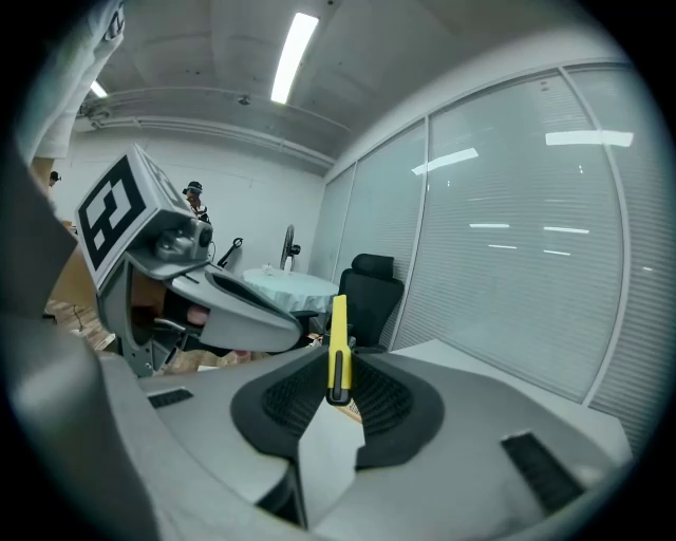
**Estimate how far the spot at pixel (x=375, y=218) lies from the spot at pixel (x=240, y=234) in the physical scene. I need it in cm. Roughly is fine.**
236 cm

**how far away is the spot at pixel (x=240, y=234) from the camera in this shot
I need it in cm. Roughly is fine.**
254 cm

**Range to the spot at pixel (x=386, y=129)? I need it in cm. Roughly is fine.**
138 cm

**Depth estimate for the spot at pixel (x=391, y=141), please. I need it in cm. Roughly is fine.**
133 cm

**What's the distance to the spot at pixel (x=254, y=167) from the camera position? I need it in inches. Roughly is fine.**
98 in

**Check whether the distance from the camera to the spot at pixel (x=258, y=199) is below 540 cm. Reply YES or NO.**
YES

